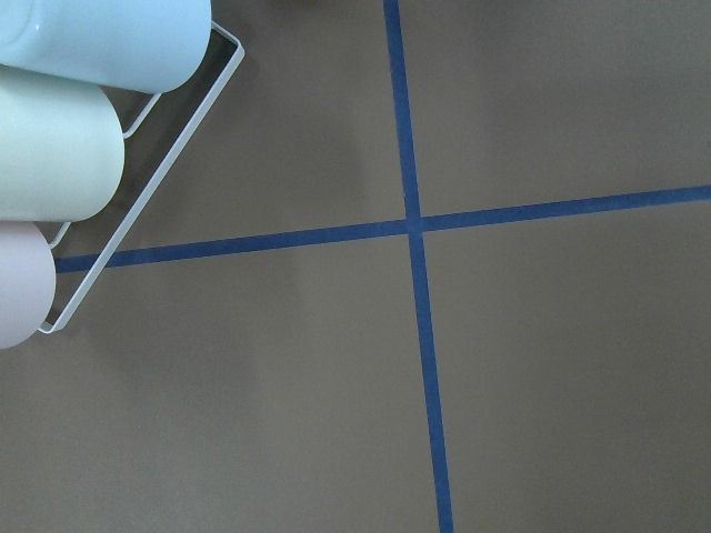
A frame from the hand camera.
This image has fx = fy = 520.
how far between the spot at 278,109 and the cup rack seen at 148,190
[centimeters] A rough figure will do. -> Best guess: 10 cm.
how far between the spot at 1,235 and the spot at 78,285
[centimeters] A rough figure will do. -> Best guess: 11 cm.
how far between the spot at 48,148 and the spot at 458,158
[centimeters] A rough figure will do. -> Best guess: 24 cm.
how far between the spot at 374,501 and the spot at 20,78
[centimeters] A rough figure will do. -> Best guess: 32 cm.
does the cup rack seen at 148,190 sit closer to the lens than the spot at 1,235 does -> No
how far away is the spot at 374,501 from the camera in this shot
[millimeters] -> Looks like 358 mm.
